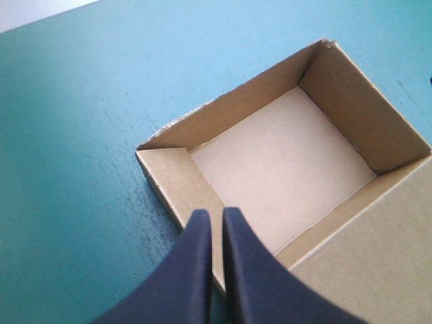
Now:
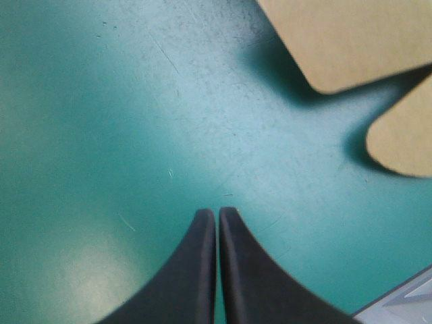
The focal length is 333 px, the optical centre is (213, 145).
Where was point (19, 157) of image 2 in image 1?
out of view
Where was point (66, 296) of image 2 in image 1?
out of view
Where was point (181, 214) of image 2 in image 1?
out of view
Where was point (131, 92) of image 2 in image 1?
out of view
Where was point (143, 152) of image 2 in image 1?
out of view
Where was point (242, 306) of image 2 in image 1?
on the gripper
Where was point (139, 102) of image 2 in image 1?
out of view
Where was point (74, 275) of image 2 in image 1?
out of view
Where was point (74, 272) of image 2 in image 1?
out of view
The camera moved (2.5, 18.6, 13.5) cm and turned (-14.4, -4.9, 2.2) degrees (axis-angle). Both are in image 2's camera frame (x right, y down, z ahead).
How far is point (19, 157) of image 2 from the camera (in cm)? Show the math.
Same point in image 1: out of view, so can't triangulate
Estimated depth: about 29.1 cm
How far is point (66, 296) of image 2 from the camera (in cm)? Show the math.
Same point in image 1: out of view, so can't triangulate
Estimated depth: about 27.3 cm
